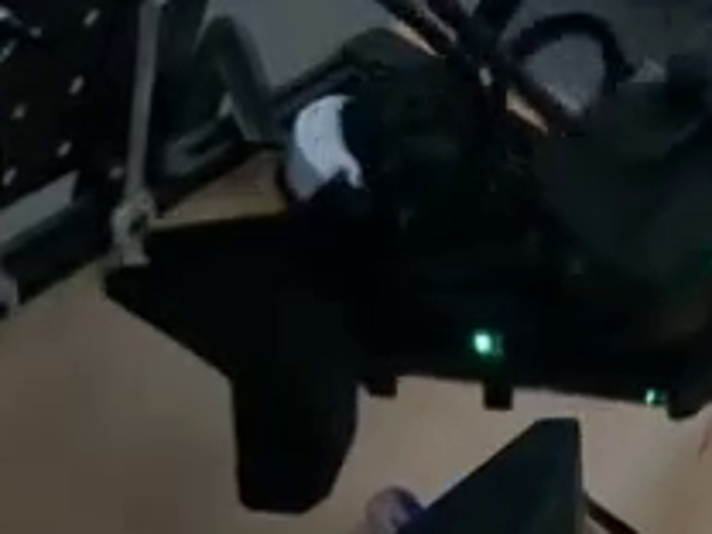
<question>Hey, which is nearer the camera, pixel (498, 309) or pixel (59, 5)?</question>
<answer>Pixel (498, 309), it seems.</answer>
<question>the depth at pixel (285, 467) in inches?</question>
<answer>Depth: 13.4 inches.</answer>
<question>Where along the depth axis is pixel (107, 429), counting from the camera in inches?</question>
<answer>Maybe 18.9 inches.</answer>
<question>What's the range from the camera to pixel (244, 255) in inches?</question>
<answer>Roughly 15.8 inches.</answer>
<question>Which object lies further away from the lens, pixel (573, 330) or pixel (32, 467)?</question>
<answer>Pixel (32, 467) is the more distant one.</answer>
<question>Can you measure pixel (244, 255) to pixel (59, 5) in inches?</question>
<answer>approx 5.0 inches</answer>
